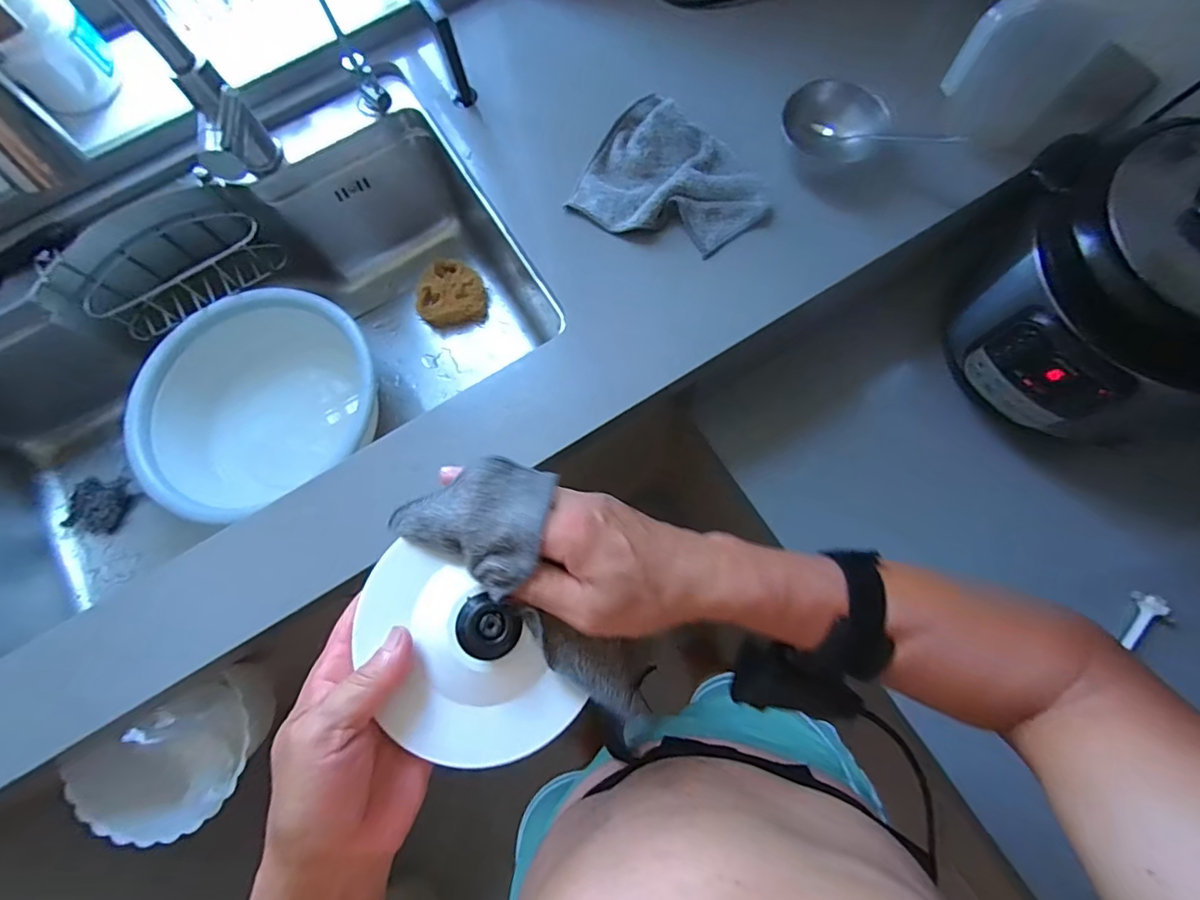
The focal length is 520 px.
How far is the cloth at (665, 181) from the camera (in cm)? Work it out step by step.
Opposite edges: (606, 133), (760, 224)
Actual size ≈ 19.7 cm
Apparent size = √((760 - 606)² + (224 - 133)²) = 179 px
Depth = focal length × actual size / apparent size = 520 × 19.7 / 179 = 57.2 cm
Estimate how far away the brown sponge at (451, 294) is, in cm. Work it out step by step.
Opposite edges: (416, 295), (488, 295)
Actual size ≈ 11.0 cm
Apparent size = 488 - 416 = 72 px
Depth = focal length × actual size / apparent size = 520 × 11.0 / 72 = 79.4 cm
